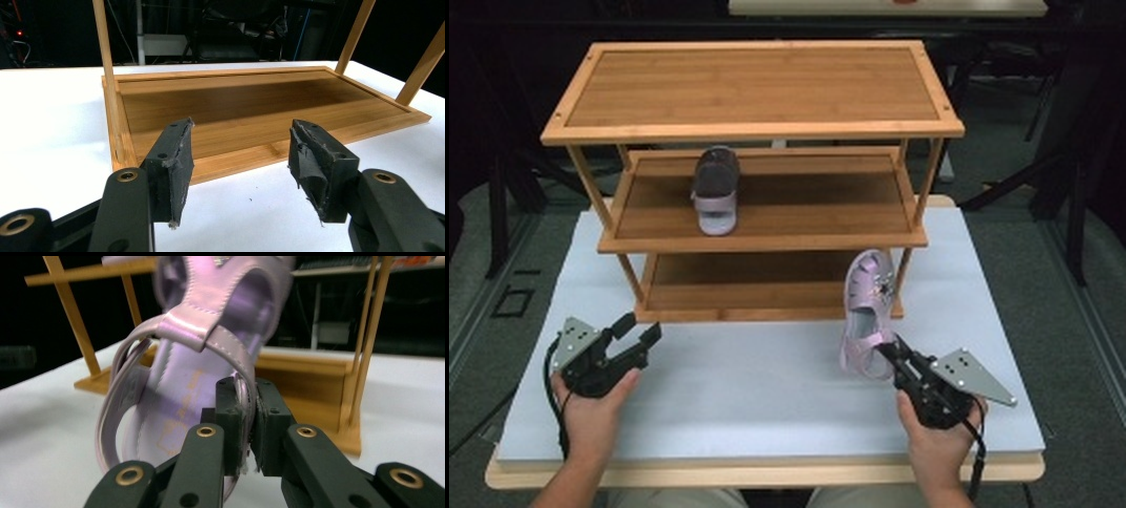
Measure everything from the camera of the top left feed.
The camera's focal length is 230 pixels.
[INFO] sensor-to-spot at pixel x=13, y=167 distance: 18.5 centimetres.
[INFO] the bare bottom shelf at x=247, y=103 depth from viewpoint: 32.8 centimetres.
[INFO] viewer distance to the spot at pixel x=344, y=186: 7.6 centimetres.
